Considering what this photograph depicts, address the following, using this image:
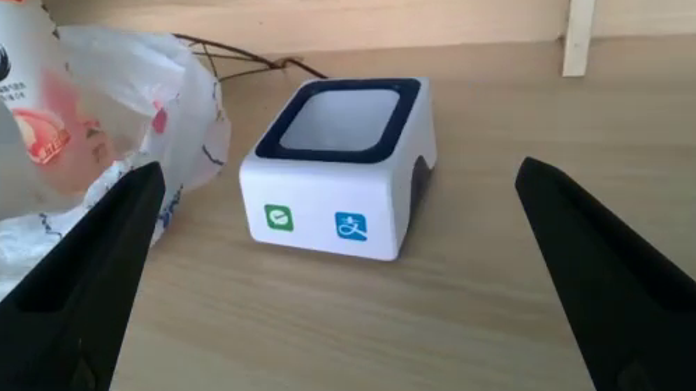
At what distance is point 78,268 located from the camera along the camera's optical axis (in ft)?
0.270

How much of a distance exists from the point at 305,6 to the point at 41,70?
1.177 ft

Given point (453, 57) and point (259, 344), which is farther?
point (453, 57)

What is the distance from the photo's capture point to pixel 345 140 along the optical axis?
276mm

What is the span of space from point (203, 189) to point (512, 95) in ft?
0.944

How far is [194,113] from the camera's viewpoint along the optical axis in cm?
34.6

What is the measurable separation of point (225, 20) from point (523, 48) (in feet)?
1.359

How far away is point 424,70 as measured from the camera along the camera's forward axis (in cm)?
51.1

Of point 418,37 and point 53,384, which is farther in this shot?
point 418,37

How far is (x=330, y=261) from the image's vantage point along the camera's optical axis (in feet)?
0.919

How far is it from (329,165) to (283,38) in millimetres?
446

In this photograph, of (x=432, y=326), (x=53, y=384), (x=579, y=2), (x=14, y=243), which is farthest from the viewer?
(x=579, y=2)

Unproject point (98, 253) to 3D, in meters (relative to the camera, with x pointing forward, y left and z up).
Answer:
(0.086, 0.049, -0.012)

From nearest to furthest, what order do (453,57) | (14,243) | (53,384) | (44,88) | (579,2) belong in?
(53,384) → (14,243) → (44,88) → (579,2) → (453,57)

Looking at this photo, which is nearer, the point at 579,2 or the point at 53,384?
the point at 53,384

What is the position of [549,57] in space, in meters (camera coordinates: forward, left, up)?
(0.479, -0.203, 0.140)

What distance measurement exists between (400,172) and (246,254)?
0.114m

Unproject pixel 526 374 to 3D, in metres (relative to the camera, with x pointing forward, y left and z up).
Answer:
(0.209, -0.078, -0.080)

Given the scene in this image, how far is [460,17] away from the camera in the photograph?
546 millimetres

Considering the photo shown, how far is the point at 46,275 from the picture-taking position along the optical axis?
0.077 meters

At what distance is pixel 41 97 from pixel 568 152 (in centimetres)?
40.9

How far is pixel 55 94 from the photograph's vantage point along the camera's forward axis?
1.165 feet

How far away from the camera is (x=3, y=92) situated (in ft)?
1.118
